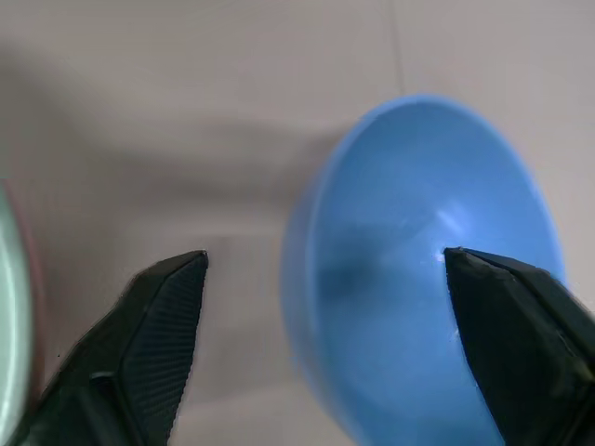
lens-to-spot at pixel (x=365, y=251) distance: 16.4 centimeters.
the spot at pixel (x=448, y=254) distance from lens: 9.9 centimeters.
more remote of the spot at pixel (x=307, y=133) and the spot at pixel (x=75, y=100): The spot at pixel (x=307, y=133).
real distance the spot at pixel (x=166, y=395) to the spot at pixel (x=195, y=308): 2.2 centimeters.
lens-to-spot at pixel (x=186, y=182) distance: 14.0 centimeters.
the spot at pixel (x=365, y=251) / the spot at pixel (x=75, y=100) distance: 12.7 centimeters.
